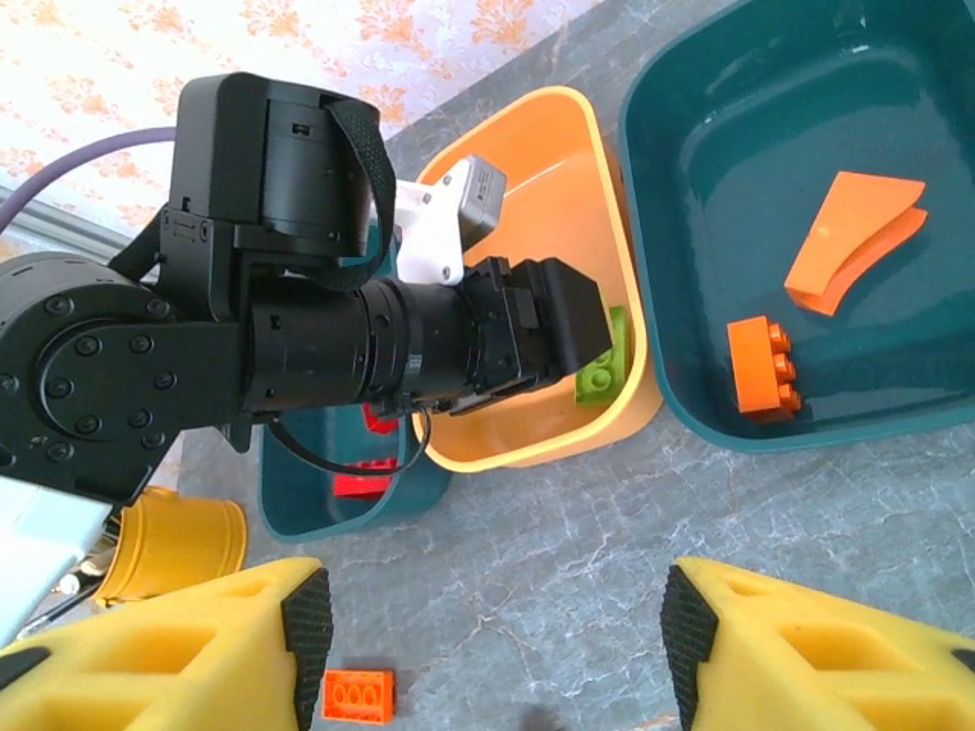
**If the image were mistakenly rotated 180 degrees, which side of centre would the orange lego near column 759, row 343 land on, right or left?**
Left.

**If this image were mirrored top-to-bottom, would the one-stud green brick near column 600, row 381 then be to the left or right of the orange lego near column 759, row 343?**
Left.

